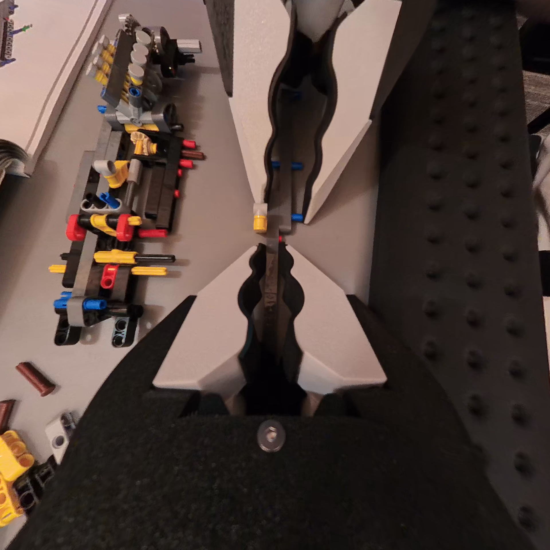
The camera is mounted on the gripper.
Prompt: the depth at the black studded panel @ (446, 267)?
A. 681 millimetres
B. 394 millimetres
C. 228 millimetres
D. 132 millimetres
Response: D

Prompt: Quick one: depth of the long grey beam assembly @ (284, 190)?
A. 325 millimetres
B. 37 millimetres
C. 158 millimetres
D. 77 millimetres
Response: C

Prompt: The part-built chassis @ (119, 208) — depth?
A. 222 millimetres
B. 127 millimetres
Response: B

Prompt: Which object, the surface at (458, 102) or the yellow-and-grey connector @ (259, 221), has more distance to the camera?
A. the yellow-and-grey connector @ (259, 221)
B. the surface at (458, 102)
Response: B

